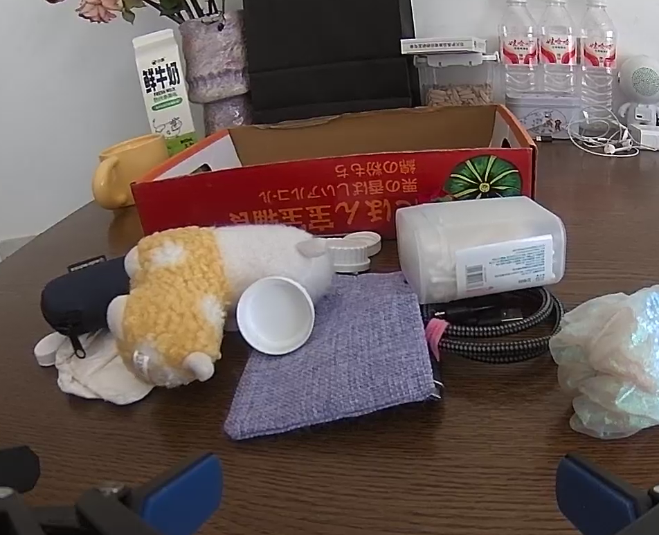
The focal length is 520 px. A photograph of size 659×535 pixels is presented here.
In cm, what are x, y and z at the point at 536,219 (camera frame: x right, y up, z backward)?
(11.0, 2.8, -26.0)

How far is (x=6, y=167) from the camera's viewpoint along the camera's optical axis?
1.163 metres

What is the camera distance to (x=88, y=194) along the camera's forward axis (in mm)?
1121

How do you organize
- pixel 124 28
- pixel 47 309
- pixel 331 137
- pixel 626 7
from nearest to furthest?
pixel 47 309, pixel 331 137, pixel 626 7, pixel 124 28

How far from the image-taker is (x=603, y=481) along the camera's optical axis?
9.3 centimetres

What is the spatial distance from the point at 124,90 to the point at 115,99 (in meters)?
0.031

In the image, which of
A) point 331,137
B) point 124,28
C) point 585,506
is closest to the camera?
point 585,506

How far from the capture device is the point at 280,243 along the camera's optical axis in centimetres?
28.8

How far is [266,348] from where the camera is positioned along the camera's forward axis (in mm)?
273

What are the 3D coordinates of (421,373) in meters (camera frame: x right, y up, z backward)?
(0.038, -0.044, -0.210)

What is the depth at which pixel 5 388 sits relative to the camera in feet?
0.978

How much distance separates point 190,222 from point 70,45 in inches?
33.45

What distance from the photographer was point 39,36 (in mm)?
970

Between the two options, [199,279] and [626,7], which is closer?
[199,279]

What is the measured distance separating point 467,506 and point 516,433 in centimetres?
4.4

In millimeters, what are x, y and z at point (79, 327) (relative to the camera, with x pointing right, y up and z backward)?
(-153, -32, -287)

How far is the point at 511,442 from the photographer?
0.195 m

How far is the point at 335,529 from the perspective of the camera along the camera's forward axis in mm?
172

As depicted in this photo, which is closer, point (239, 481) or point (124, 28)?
point (239, 481)

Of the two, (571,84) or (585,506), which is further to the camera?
(571,84)

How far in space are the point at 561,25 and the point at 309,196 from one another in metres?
0.567

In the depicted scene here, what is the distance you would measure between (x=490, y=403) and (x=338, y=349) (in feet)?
0.247

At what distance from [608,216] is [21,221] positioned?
1.370m
